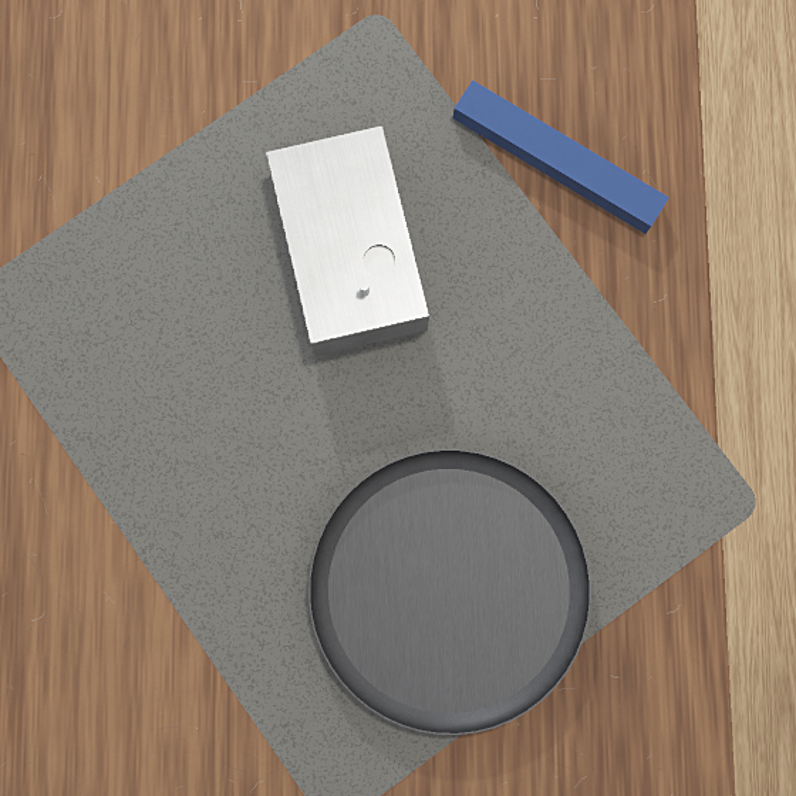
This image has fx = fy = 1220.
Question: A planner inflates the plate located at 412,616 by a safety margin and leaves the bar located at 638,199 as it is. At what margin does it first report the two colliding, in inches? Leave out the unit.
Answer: 6.7

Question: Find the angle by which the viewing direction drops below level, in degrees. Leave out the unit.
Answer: 82

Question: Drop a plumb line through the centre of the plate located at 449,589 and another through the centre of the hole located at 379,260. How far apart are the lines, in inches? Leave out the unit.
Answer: 7.8

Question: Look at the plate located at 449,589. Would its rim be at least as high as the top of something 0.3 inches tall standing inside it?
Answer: Yes.

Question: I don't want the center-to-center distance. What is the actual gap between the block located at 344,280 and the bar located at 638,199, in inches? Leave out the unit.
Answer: 1.9

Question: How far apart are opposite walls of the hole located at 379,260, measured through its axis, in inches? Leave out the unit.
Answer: 0.8

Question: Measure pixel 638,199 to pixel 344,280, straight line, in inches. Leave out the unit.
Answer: 7.5

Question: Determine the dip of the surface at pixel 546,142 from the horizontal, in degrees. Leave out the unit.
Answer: 0

